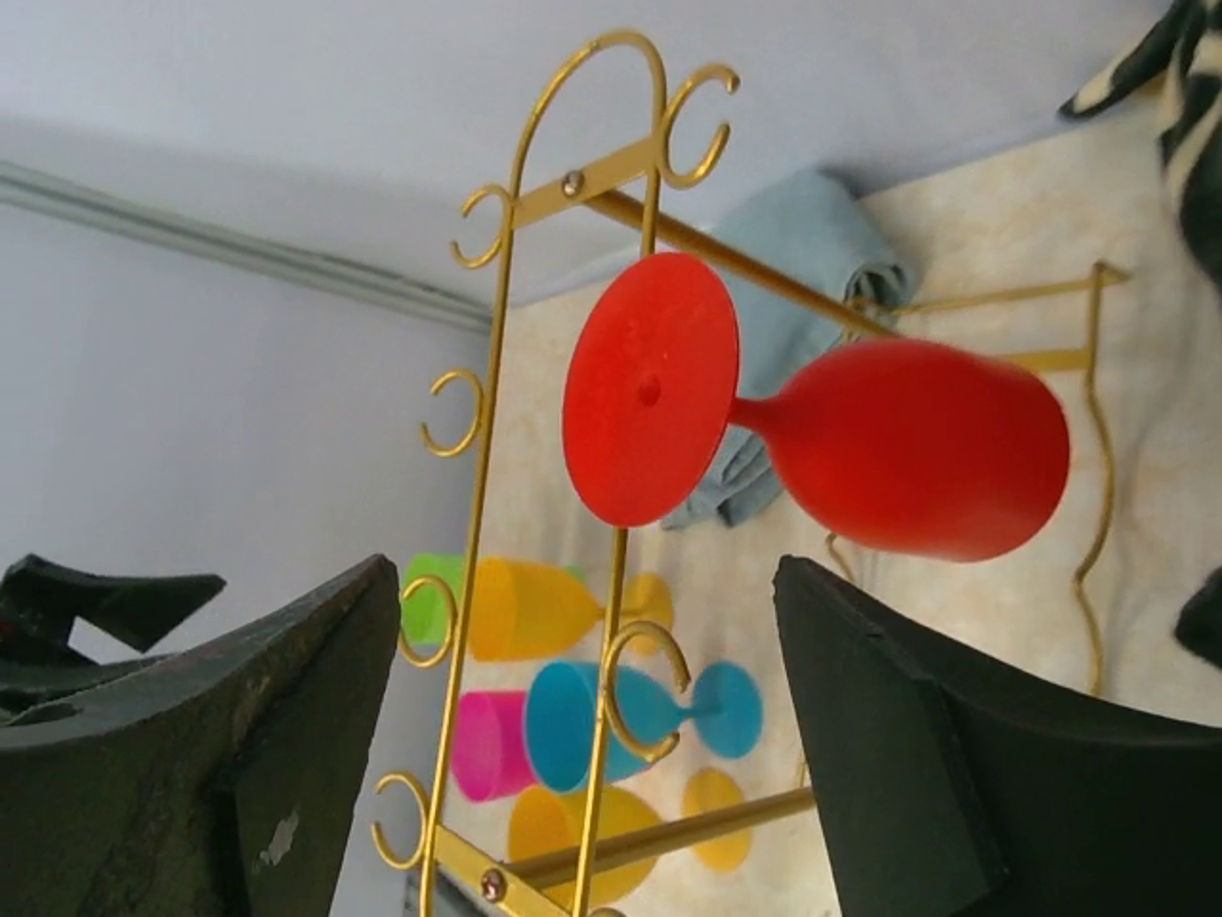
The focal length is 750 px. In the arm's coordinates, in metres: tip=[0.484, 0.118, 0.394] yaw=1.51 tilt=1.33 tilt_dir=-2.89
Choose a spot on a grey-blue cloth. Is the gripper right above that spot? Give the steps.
Grey-blue cloth: at (804, 224)
Going straight down, the gripper lands at: (1165, 650)
Offset right in the image ≈ -0.141 m
Offset up in the image ≈ 0.295 m
Image right, in the arm's axes = (cos(yaw), sin(yaw)) = (cos(1.51), sin(1.51)) = (0.061, 0.998)
Image up, in the arm's axes = (-sin(yaw), cos(yaw)) = (-0.998, 0.061)
Move = offset right * image right + offset up * image up = -0.141 * (0.061, 0.998) + 0.295 * (-0.998, 0.061) = (-0.303, -0.123) m
Goal = tip + move = (0.484, 0.118) + (-0.303, -0.123) = (0.181, -0.005) m
Distance to move = sqrt((-0.303)^2 + (-0.123)^2) = 0.327 m
Lined up (within 0.02 m)? 0.327 >= 0.02, so no
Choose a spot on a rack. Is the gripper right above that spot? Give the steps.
Rack: at (516, 887)
Going straight down, the gripper lands at: (1165, 650)
Offset right in the image ≈ -0.097 m
Offset up in the image ≈ -0.080 m
Image right, in the arm's axes = (cos(yaw), sin(yaw)) = (cos(1.51), sin(1.51)) = (0.061, 0.998)
Image up, in the arm's axes = (-sin(yaw), cos(yaw)) = (-0.998, 0.061)
Move = offset right * image right + offset up * image up = -0.097 * (0.061, 0.998) + (-0.080) * (-0.998, 0.061) = (0.074, -0.102) m
Goal = tip + move = (0.484, 0.118) + (0.074, -0.102) = (0.558, 0.016) m
Distance to move = sqrt(0.074^2 + (-0.102)^2) = 0.126 m
Lined up (within 0.02 m)? 0.126 >= 0.02, so no
